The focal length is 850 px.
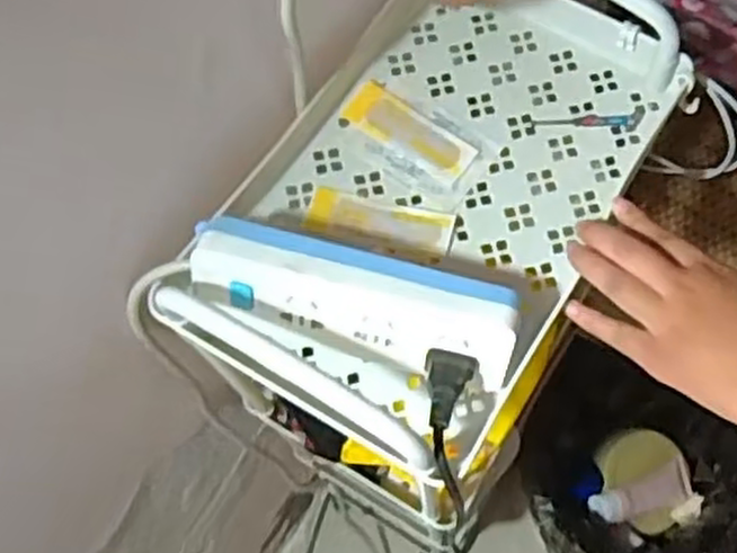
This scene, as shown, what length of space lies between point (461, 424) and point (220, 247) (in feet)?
0.54

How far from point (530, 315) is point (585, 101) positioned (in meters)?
0.16

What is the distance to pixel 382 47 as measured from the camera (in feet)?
1.89

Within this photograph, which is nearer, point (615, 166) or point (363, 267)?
point (363, 267)

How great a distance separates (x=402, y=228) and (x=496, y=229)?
5.8 centimetres

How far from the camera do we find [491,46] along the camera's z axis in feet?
1.86

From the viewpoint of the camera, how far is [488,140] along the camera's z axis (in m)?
0.55

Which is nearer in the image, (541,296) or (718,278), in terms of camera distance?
(718,278)

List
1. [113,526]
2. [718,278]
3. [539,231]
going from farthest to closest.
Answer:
[113,526] → [539,231] → [718,278]

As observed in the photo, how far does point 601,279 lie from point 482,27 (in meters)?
0.22

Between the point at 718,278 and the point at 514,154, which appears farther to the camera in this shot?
the point at 514,154

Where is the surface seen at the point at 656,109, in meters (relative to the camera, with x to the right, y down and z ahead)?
(0.191, -0.111, 0.536)

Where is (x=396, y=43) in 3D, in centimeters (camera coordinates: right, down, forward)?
(2.0, -16.0, 57.4)

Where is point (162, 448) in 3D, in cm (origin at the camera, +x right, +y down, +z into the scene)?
(-15.0, 12.8, 68.6)

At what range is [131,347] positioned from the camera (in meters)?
0.54

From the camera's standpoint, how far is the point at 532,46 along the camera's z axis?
0.56 m

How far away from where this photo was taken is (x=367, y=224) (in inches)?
20.75

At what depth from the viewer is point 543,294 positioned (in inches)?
19.70

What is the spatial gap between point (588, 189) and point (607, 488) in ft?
1.99

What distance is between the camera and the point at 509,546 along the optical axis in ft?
4.21

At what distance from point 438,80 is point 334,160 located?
91 mm

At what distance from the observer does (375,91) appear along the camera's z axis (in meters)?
0.56

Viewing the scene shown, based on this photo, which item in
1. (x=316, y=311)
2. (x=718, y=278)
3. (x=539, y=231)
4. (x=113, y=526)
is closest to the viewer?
(x=718, y=278)
